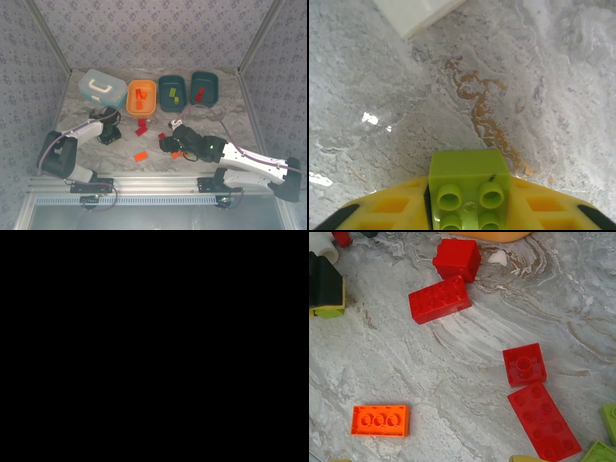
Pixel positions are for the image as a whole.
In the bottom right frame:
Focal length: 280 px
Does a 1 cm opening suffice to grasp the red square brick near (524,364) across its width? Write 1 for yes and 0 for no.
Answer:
0
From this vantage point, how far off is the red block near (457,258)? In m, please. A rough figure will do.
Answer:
About 0.28 m.
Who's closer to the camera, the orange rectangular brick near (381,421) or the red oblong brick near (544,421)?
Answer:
The red oblong brick sits closer.
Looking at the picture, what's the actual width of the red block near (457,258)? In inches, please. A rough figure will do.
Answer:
2 in wide.
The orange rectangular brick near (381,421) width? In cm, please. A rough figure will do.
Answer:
Around 3 cm, I'd say.
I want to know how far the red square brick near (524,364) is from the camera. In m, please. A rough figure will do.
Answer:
0.24 m from the camera.
